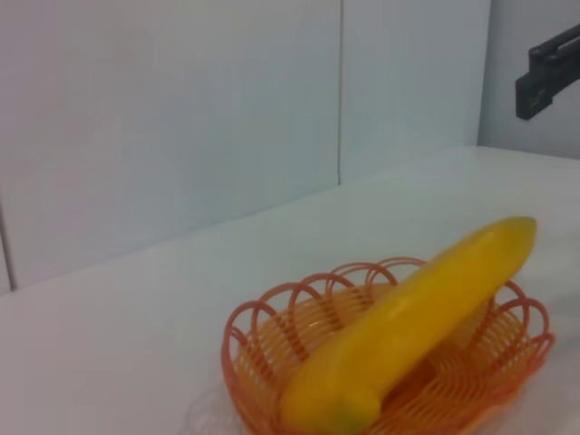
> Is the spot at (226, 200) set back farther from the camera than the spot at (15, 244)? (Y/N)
Y
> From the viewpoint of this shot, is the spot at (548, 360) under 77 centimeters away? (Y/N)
Y
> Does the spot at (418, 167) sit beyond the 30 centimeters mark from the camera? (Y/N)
Y
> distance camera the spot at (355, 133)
66.6 centimeters
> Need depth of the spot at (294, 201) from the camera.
61.8 centimeters
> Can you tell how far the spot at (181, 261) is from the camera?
46.8 centimeters
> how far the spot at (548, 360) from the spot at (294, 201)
34.3 centimeters
